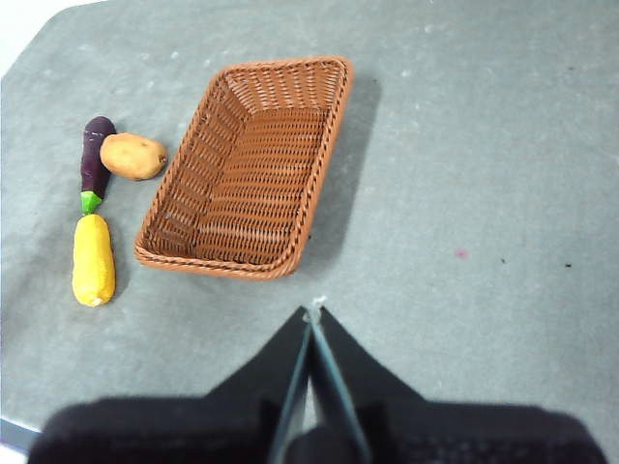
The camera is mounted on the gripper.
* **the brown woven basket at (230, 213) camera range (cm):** 50.5
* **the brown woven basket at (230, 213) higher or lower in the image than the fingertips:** higher
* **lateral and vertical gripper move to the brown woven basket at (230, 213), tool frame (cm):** left: 9.9, then down: 9.1
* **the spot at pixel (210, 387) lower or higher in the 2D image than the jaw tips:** lower
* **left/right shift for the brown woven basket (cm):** left: 9.9
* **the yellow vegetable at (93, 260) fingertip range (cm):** 44.9
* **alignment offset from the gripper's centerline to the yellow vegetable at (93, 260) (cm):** left: 25.5, then down: 14.1
